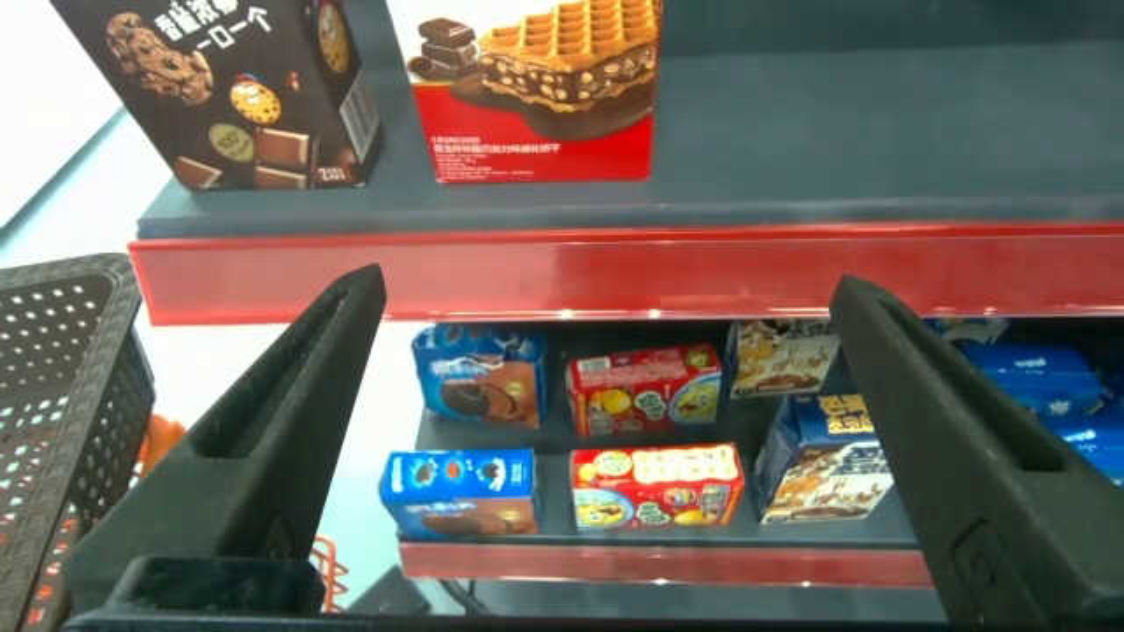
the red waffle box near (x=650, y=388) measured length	14.8 cm
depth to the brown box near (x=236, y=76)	22.2 cm
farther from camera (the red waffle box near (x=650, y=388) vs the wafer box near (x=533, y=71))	the red waffle box
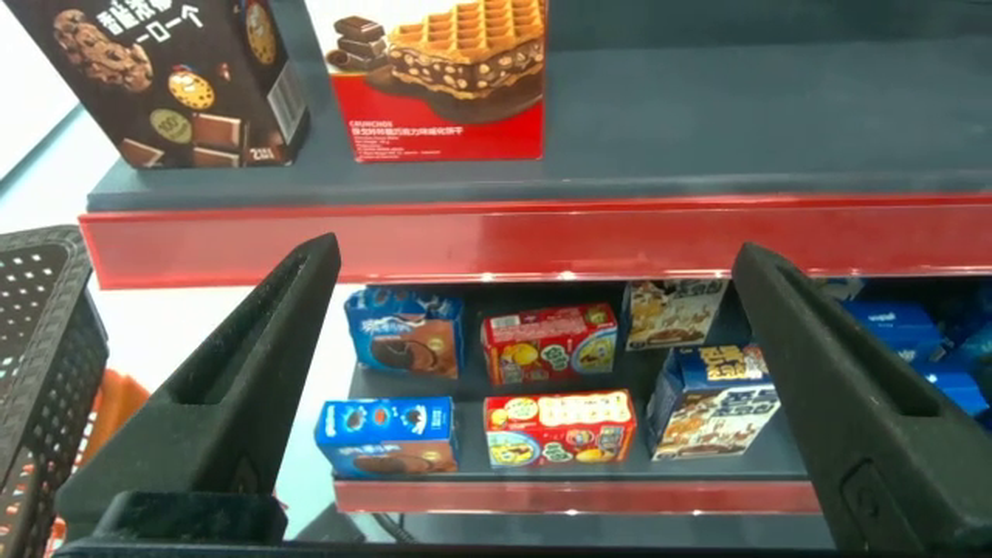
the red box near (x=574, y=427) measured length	14.4 cm
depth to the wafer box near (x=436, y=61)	21.8 cm
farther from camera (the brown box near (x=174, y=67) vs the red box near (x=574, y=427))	the red box
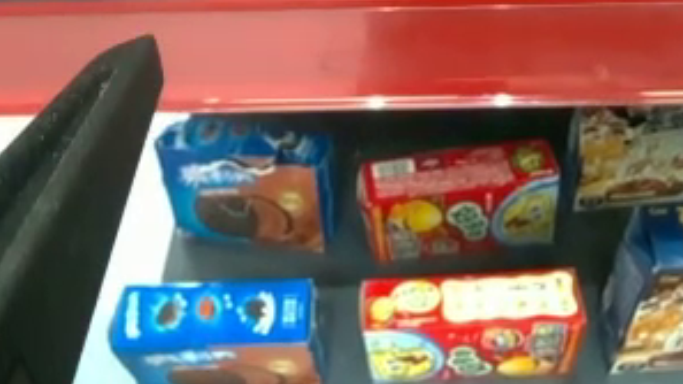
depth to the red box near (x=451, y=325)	49.5 cm
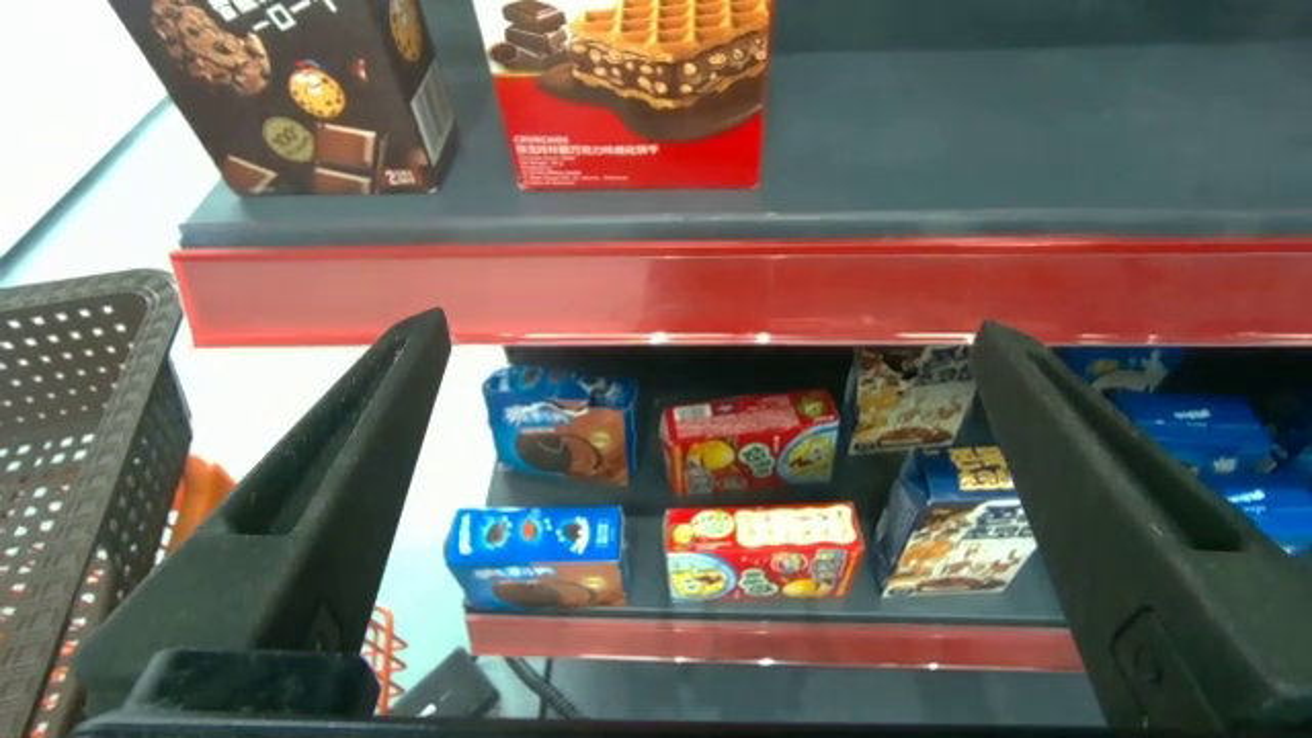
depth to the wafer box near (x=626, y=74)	23.0 cm
